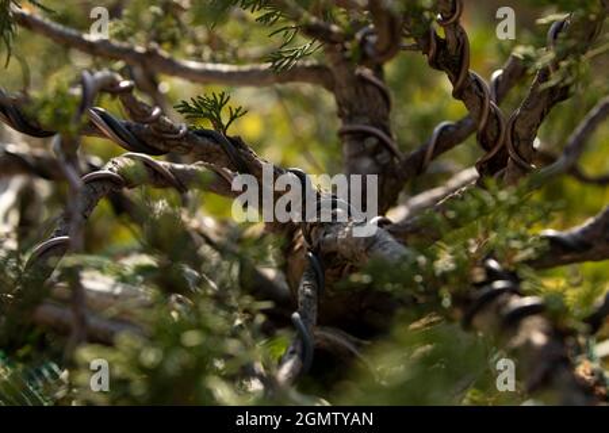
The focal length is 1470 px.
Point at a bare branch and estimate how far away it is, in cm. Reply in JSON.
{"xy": [168, 61], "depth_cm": 76.8}
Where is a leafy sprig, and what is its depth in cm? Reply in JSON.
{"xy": [211, 110], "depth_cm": 58.7}
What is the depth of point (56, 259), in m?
0.548
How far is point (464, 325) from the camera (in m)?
0.511
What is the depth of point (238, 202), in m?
0.609
